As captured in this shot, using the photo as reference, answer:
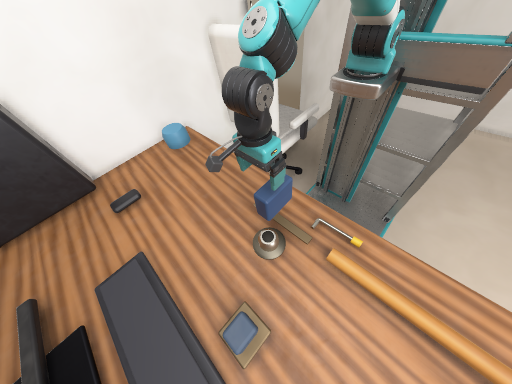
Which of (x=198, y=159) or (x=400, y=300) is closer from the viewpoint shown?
(x=400, y=300)

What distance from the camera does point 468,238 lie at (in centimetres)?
118.3

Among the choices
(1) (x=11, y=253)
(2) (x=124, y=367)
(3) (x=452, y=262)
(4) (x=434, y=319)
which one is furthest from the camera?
(3) (x=452, y=262)

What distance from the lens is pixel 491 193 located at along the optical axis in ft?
4.436

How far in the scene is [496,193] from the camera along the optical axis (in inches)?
53.04

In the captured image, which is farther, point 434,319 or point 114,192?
point 114,192

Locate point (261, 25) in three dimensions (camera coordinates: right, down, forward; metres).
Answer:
(0.007, -0.221, 0.242)

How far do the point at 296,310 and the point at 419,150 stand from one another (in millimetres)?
898

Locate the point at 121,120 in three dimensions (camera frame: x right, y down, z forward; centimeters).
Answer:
(-60.0, -31.9, 81.3)

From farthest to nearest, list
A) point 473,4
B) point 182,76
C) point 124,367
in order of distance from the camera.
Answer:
point 473,4
point 182,76
point 124,367

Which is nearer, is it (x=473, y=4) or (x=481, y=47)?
(x=481, y=47)

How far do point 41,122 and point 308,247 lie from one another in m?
1.010

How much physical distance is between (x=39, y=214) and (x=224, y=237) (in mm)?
739

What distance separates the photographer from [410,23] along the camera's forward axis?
1.908ft

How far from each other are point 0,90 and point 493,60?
1413 millimetres

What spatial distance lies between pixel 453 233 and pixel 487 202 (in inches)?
16.51

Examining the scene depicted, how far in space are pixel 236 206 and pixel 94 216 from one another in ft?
1.847

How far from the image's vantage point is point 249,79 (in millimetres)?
258

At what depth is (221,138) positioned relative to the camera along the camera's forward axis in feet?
4.184

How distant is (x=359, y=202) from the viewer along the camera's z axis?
1.287 meters

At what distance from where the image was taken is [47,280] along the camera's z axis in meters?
0.570

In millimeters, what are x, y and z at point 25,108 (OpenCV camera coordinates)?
(-770, -279, 608)

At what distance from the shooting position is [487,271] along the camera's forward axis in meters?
1.061
